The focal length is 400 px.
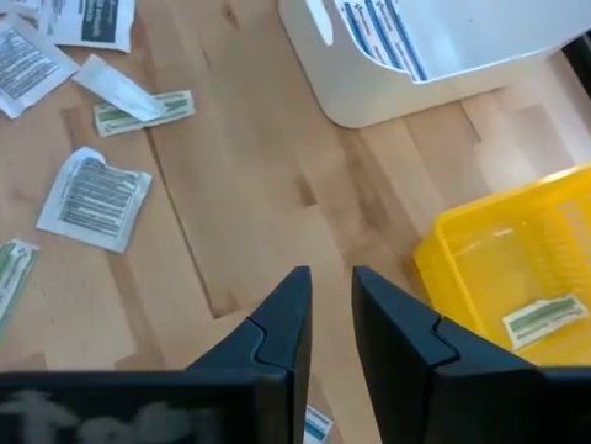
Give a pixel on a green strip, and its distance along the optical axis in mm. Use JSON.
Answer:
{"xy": [541, 320], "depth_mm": 270}

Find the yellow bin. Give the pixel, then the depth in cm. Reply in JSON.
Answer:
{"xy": [538, 260], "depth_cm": 28.8}

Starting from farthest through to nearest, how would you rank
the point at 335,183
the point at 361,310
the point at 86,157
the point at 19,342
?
1. the point at 335,183
2. the point at 86,157
3. the point at 19,342
4. the point at 361,310

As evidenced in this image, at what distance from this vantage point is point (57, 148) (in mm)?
241

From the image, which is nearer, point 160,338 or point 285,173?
point 160,338

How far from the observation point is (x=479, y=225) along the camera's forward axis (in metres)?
0.271

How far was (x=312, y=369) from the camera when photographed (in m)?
0.238

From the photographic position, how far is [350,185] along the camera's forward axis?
0.274 metres

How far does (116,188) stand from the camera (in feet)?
0.781

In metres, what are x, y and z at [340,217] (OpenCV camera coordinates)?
(0.030, -0.003, 0.267)

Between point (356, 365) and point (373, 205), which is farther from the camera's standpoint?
point (373, 205)

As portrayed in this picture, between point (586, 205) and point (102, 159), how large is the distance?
1.063 feet

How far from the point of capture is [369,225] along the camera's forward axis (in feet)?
0.884

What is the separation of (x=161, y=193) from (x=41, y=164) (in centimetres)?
7.1

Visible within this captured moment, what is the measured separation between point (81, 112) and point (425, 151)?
23.3 cm

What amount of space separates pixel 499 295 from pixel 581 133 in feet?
0.558

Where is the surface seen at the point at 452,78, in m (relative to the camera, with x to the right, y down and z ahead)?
(0.099, -0.091, 0.250)

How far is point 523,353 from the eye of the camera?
262 millimetres

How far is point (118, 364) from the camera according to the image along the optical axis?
0.716ft
